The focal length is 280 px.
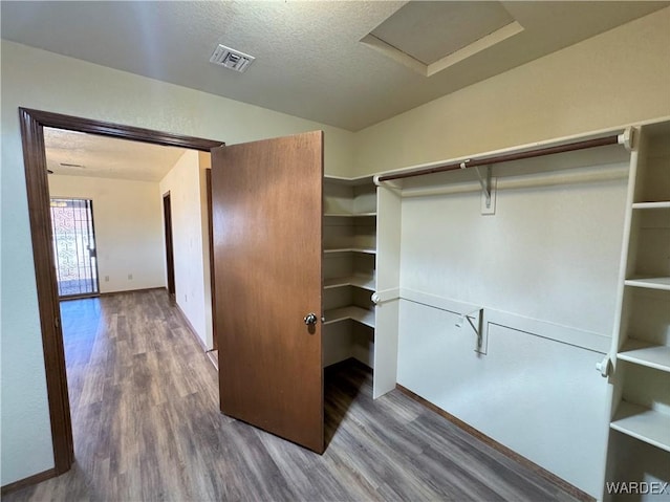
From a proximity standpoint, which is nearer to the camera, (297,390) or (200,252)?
(297,390)

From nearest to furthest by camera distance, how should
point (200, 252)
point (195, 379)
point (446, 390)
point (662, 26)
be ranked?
1. point (662, 26)
2. point (446, 390)
3. point (195, 379)
4. point (200, 252)

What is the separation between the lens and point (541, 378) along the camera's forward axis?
5.39ft

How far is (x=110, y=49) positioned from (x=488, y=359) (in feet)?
9.45

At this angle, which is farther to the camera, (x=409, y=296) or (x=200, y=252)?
(x=200, y=252)

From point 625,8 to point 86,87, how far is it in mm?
2728

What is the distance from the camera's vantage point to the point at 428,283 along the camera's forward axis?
2231mm

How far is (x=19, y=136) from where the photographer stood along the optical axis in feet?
4.87

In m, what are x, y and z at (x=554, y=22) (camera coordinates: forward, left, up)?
(1.33, -1.03, 1.07)

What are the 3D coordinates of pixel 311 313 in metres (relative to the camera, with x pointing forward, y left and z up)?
(1.74, 0.14, -0.39)

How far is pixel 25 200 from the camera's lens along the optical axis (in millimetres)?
1511

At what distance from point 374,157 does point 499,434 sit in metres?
2.35

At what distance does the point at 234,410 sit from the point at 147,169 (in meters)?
4.51

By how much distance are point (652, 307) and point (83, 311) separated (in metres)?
6.74

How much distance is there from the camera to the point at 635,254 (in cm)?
131

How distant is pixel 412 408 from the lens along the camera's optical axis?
2276mm

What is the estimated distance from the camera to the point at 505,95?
5.77ft

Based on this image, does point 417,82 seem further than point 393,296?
No

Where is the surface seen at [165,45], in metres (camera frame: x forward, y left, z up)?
(1.49, 0.89, 1.08)

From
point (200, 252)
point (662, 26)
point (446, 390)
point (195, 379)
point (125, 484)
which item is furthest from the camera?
point (200, 252)

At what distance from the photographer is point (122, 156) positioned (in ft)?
13.0

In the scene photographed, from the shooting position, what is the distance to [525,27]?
1.37 meters

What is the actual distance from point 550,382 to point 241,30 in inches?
98.1
